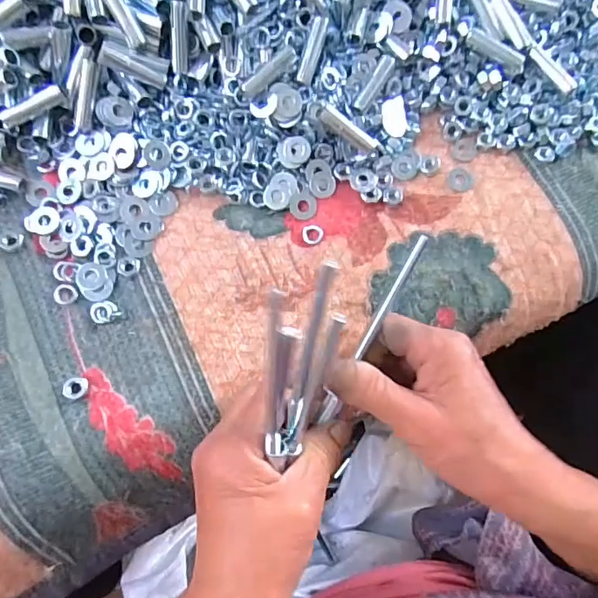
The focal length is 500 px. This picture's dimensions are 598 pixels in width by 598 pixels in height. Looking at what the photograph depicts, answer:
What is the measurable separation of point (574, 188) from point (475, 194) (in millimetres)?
71

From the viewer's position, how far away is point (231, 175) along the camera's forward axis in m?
0.340

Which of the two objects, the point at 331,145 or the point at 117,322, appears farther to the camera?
the point at 331,145

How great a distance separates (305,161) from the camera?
34.4cm

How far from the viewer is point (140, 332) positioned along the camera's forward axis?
0.316 meters

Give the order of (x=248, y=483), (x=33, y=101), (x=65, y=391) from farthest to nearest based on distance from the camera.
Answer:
1. (x=33, y=101)
2. (x=65, y=391)
3. (x=248, y=483)

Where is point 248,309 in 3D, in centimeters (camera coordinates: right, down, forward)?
(-3.3, 0.7, 32.5)

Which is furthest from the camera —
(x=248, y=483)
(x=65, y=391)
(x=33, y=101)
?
(x=33, y=101)

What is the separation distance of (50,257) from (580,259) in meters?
0.358

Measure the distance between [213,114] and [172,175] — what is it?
0.164ft

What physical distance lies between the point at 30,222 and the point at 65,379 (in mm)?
106

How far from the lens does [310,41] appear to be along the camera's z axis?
0.328 meters

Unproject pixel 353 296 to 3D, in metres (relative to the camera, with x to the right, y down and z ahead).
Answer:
(0.037, -0.002, 0.332)

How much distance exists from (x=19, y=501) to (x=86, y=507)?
39mm

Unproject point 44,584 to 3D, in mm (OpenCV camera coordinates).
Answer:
(-163, 183, 319)

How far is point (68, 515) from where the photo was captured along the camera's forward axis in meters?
0.305

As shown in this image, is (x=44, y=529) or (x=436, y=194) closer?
(x=44, y=529)

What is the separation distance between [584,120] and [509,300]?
14.7 centimetres

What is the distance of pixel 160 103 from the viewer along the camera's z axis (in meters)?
0.337

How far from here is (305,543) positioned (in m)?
0.236

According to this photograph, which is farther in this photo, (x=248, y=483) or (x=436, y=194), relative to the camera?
(x=436, y=194)

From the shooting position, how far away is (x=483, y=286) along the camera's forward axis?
33.6cm

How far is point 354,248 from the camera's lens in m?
0.342
